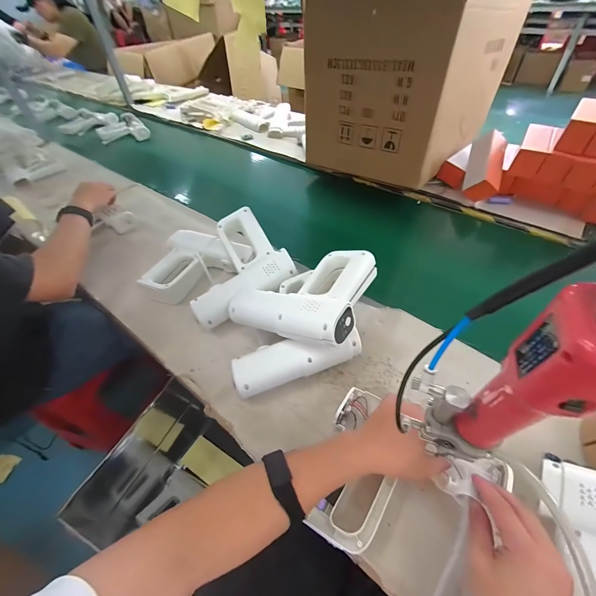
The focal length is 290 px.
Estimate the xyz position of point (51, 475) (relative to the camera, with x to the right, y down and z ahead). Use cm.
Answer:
(-90.4, 65.1, 105.9)

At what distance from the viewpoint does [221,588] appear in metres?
0.416

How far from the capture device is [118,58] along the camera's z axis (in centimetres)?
178.0

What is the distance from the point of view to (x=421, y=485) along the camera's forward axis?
385mm

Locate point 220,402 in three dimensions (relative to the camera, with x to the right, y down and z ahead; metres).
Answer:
(-0.128, 0.173, 0.476)

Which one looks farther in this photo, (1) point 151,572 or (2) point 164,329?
(2) point 164,329

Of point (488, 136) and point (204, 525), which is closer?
point (204, 525)

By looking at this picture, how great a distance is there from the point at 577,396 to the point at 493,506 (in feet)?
0.814

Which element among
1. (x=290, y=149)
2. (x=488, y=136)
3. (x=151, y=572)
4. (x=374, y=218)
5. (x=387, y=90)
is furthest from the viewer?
(x=290, y=149)

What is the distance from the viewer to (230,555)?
298mm

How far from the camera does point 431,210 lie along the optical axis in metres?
0.877

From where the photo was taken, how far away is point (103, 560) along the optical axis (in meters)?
0.253

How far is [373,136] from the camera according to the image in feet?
2.451

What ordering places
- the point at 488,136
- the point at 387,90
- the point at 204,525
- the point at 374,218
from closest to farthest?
the point at 204,525 → the point at 387,90 → the point at 488,136 → the point at 374,218

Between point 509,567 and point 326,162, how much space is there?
925 mm

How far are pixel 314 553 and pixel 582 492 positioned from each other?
37.9 centimetres

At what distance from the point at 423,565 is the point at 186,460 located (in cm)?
88.1

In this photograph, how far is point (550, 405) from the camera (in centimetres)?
13.5

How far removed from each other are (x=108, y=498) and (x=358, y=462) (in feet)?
2.988

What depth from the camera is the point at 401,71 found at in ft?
2.068

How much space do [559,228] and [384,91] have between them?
0.526m

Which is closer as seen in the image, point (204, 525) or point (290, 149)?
point (204, 525)

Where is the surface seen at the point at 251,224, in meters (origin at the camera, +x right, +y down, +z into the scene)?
(-0.095, -0.152, 0.593)
